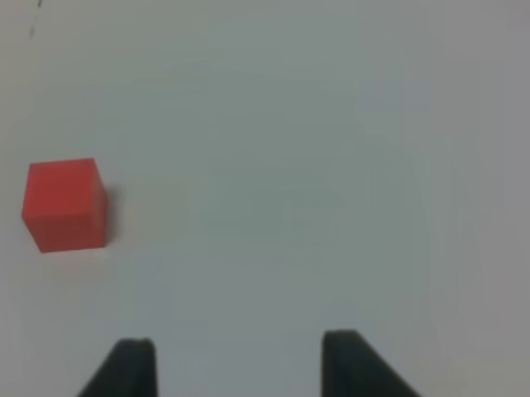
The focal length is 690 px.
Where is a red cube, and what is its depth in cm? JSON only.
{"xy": [65, 201], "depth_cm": 37.9}
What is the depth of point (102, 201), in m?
0.408
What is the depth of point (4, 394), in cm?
35.4
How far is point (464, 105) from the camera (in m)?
0.454
